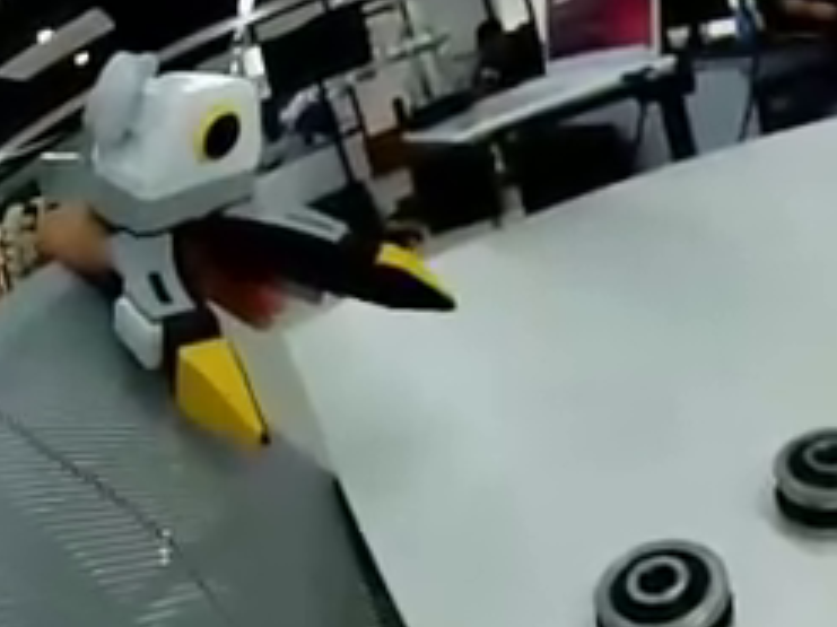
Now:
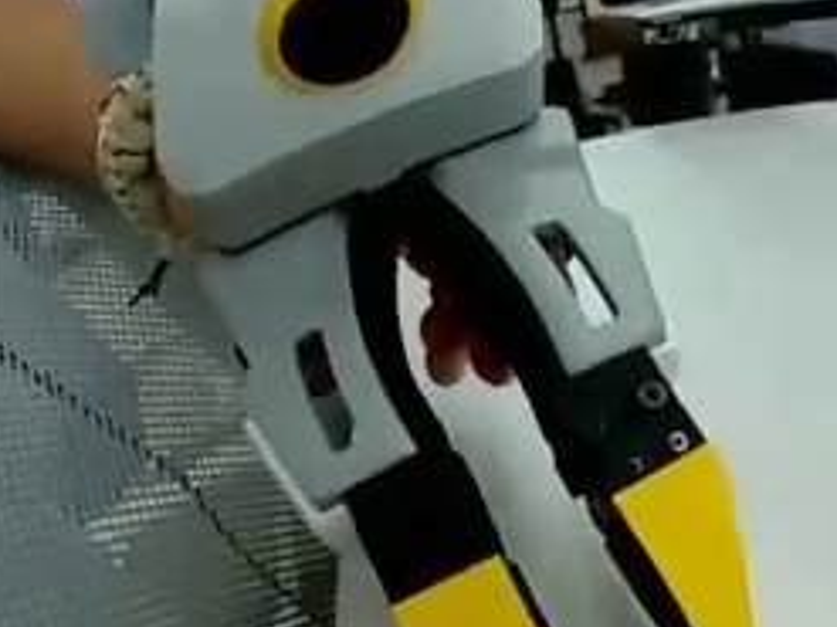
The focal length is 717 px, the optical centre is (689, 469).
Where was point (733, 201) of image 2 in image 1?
[575, 279]
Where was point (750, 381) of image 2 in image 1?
[631, 395]
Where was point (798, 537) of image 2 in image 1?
[694, 472]
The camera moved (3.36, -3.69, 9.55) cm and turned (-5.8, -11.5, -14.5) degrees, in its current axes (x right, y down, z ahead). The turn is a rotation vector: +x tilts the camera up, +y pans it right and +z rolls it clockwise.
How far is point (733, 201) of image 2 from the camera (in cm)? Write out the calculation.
In image 1: (575, 279)
Lens distortion: too large to triangulate
Depth: about 37.3 cm
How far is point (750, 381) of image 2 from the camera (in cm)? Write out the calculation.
In image 1: (631, 395)
Lens distortion: small
Without the rotation = (631, 395) rotated by (5.8, 11.5, 14.5) degrees = (805, 326)
Disparity in x = 805 - 750 = 55 px
Pixels from centre = 805 - 689 = 116 px
Depth = (focal length * move right - pixels from centre * move ahead) / disparity = (717 * 3.36 - 116 * 9.55) / 55 = (2409.12 - 1107.8) / 55 = 1301.32 / 55 = 23.7 cm
